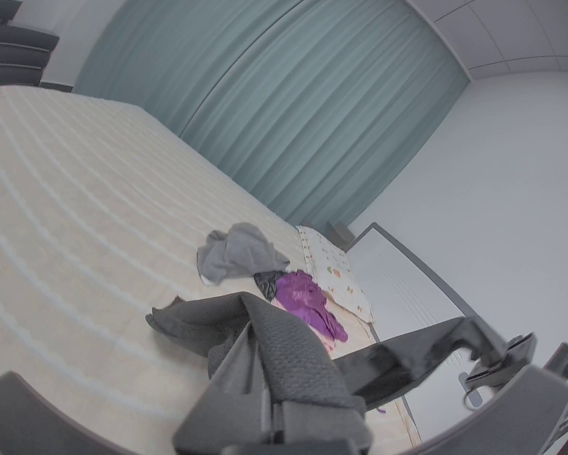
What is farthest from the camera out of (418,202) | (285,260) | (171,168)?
(418,202)

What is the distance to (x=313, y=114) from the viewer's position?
1366 millimetres

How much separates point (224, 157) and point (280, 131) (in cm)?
50.8

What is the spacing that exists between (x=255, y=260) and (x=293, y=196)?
1.184 m

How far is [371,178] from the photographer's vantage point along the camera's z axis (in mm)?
1615

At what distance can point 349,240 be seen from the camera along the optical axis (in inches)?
60.11

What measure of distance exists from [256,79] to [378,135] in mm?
1126

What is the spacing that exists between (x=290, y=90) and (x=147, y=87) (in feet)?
4.142

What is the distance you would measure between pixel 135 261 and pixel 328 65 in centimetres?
177.4

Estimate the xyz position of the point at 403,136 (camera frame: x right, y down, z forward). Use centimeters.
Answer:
(110.6, -82.3, 146.1)

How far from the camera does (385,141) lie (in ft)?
4.850

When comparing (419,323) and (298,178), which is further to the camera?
(298,178)

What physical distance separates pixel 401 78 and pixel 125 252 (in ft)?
7.124

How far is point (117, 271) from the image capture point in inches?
10.12

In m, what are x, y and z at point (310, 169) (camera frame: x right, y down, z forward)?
(0.230, -0.488, 1.550)

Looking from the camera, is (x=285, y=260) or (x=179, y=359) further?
(x=285, y=260)

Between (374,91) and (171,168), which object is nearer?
(171,168)

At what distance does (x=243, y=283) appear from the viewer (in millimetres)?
515

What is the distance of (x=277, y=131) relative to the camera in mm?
1408

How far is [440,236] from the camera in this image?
900 millimetres

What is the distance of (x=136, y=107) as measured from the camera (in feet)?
3.084

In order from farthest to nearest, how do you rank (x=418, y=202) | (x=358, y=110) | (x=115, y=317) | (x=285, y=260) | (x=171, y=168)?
(x=358, y=110)
(x=418, y=202)
(x=171, y=168)
(x=285, y=260)
(x=115, y=317)

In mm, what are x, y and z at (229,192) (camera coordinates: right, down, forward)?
(-302, -195, 1001)
